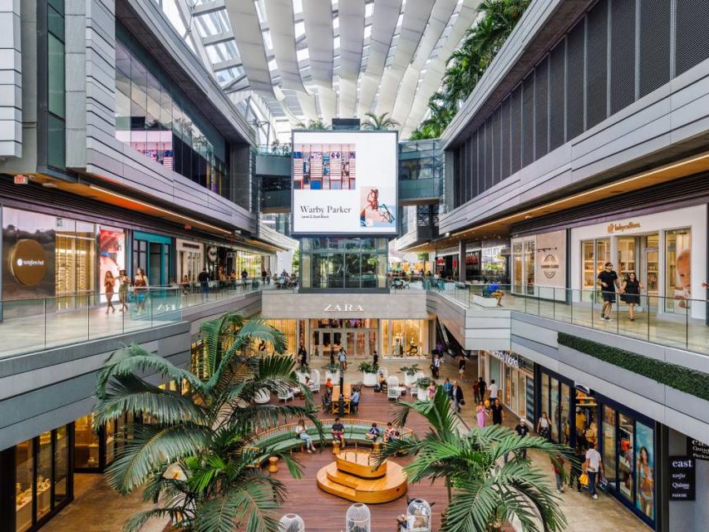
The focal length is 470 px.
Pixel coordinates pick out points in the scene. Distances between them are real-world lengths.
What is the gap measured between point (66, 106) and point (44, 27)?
1.80 meters

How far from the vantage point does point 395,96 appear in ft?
140

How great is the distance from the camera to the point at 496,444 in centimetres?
635

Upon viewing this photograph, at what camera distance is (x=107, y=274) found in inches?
500

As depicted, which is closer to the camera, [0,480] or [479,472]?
[479,472]

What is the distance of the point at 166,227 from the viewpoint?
72.8 feet

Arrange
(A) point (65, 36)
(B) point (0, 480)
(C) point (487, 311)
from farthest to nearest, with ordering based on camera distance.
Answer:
1. (C) point (487, 311)
2. (A) point (65, 36)
3. (B) point (0, 480)

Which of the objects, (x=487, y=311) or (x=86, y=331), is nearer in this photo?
(x=86, y=331)

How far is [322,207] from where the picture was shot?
27748 mm

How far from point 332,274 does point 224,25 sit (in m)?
19.0

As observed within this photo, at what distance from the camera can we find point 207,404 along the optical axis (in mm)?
6835

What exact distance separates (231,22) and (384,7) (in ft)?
26.3

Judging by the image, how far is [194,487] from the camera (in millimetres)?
6109

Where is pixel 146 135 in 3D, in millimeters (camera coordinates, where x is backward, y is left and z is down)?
(-16398, 7334, -4593)

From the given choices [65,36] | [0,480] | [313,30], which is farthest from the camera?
[313,30]

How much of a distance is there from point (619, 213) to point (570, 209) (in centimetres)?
328

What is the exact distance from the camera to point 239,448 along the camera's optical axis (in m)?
6.77

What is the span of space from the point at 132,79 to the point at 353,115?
3909cm

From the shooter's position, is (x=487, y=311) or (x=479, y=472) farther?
(x=487, y=311)

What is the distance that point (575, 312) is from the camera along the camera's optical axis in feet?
39.9

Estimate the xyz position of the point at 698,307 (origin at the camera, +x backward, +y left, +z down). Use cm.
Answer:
(-767, -562, 67)

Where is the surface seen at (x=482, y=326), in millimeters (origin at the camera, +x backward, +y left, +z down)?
(-16020, -4384, 2062)

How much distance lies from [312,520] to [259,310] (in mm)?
17255
